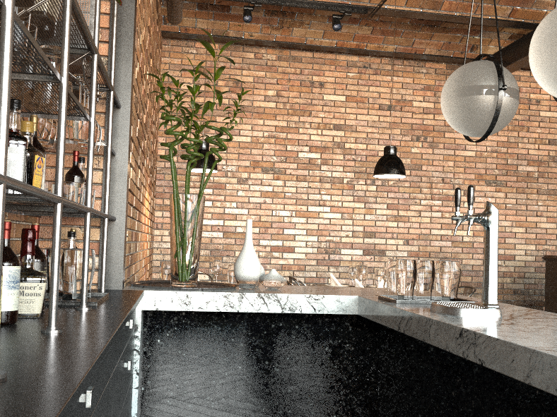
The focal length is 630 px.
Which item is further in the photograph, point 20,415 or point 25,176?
point 25,176

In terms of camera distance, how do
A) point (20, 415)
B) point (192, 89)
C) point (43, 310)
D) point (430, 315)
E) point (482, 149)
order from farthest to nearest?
point (482, 149) → point (192, 89) → point (430, 315) → point (43, 310) → point (20, 415)

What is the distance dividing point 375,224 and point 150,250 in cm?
284

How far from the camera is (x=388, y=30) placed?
7188 mm

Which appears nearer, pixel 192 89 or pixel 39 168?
pixel 39 168

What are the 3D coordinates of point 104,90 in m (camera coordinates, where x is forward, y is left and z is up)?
(2.82, 0.78, 0.53)

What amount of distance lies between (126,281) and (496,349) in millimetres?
2259

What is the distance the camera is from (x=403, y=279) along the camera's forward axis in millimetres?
3023

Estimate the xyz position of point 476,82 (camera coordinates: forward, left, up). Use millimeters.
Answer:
(2690, -842, 535)

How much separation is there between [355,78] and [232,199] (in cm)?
214

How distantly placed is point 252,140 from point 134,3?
4.32 metres

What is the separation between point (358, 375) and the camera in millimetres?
3518

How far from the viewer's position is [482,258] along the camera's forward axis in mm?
7910

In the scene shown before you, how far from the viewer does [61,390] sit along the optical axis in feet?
3.40

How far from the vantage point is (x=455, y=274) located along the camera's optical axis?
306 centimetres

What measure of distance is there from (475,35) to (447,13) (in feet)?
4.03

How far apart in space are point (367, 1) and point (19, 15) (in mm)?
5077

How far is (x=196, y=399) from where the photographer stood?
11.1 ft

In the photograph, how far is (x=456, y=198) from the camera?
2.66m

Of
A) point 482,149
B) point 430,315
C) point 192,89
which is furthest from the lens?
point 482,149

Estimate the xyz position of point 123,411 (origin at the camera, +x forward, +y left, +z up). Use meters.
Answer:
(2.58, 0.64, -0.85)

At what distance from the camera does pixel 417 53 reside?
7.52m
